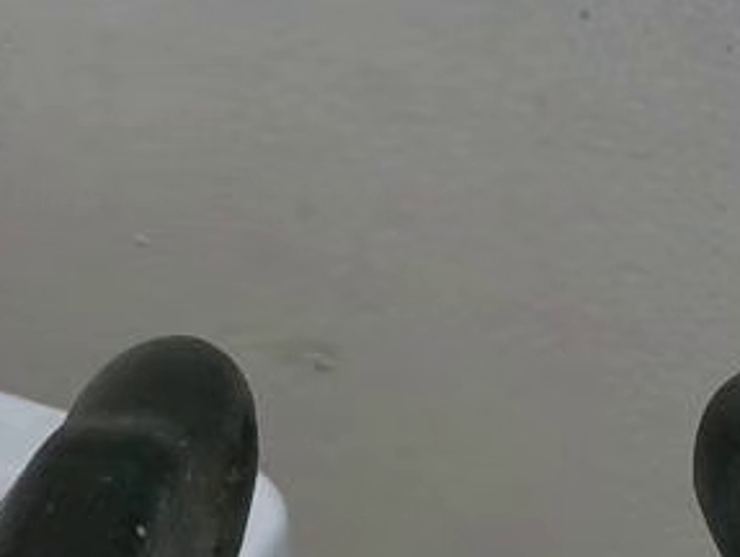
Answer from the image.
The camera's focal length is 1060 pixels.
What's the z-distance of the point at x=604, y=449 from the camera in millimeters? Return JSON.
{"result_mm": 395}

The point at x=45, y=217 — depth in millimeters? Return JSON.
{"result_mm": 450}

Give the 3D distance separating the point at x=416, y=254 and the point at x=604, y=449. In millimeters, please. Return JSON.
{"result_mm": 103}

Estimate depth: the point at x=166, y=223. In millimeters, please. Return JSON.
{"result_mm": 427}

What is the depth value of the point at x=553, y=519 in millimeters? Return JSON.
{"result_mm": 419}

